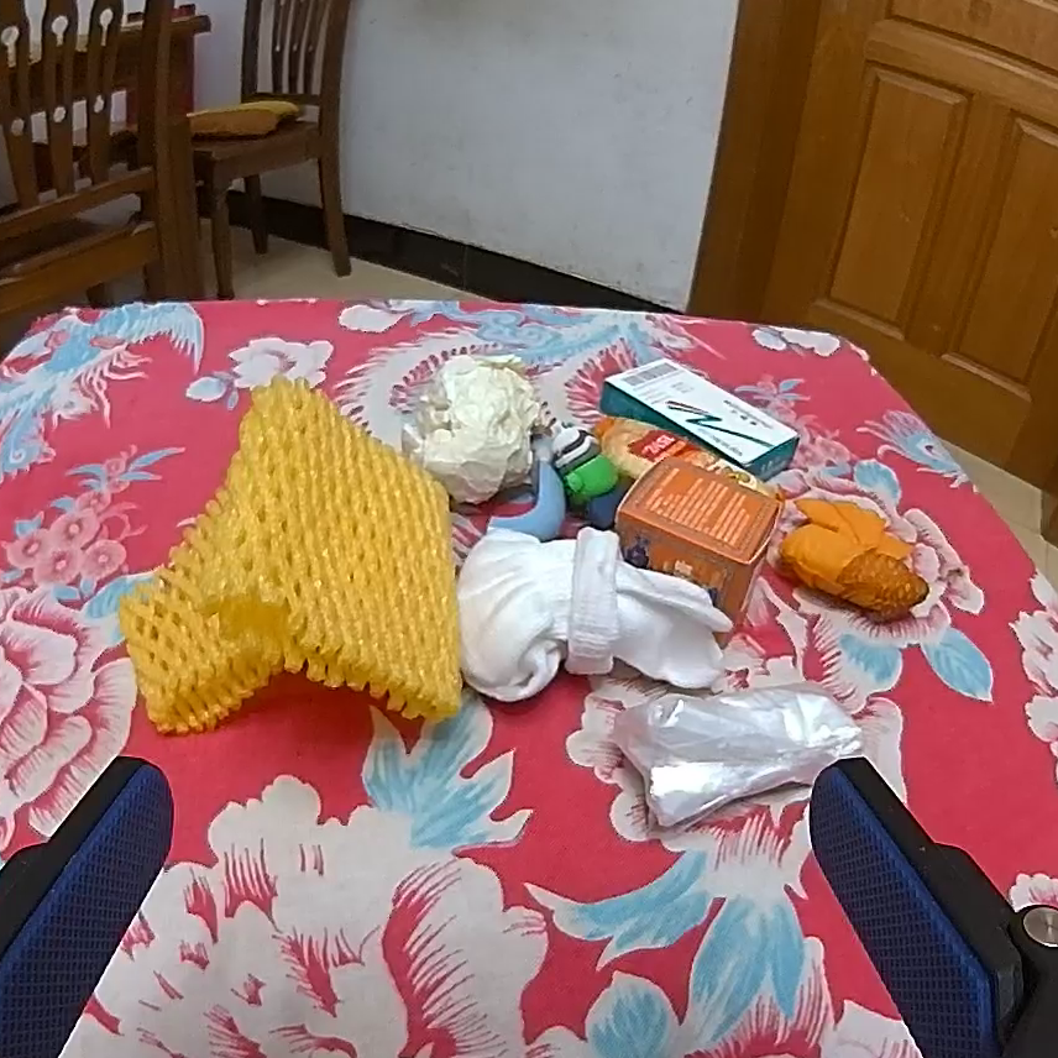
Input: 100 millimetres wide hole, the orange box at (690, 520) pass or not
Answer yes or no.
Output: yes
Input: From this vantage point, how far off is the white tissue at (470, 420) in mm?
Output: In camera coordinates, the white tissue at (470, 420) has a depth of 295 millimetres.
